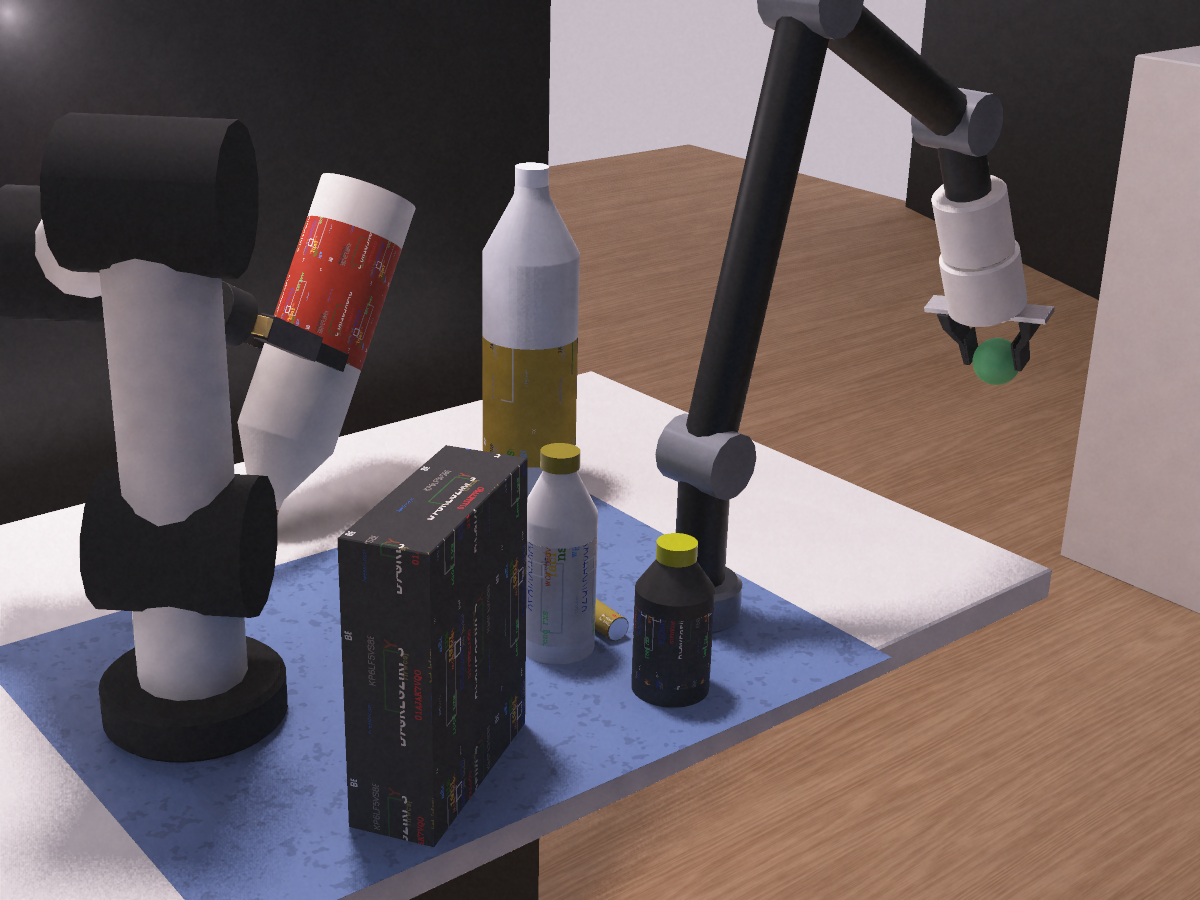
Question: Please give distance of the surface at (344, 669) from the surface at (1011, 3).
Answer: ~522.4 centimetres

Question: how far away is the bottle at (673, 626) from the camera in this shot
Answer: ~116.8 centimetres

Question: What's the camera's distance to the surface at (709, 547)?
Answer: ~128.0 centimetres

